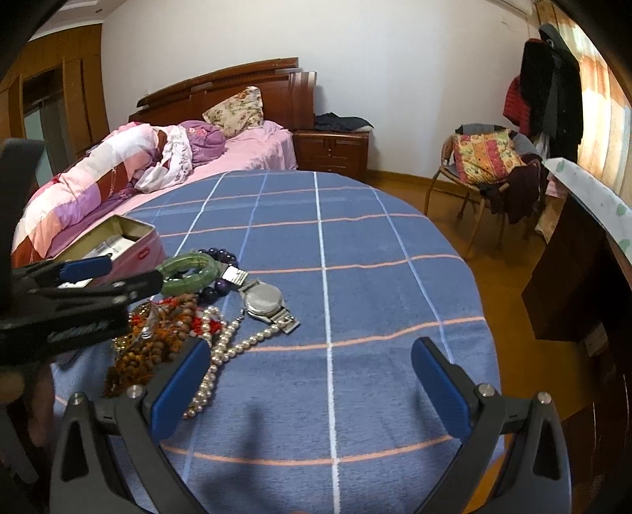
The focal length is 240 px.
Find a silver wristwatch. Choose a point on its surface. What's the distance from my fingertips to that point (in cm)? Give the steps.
Where the fingertips would meet: pixel (310, 337), depth ≈ 12.9 cm
Silver wristwatch: pixel (264, 302), depth ≈ 20.5 cm
Ahead = object depth − fingertip depth = 20.5 − 12.9 = 7.6 cm
Right of the fingertips ≈ -3.9 cm
Down from the fingertips ≈ -0.9 cm
Distance = √(ahead² + right² + down²) = √(7.6² + (-3.9)² + (-0.9)²) = 8.6 cm
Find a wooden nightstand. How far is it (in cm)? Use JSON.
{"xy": [339, 152], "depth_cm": 152.2}
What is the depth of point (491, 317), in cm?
85.8
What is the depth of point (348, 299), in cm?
21.2
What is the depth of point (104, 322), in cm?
8.9
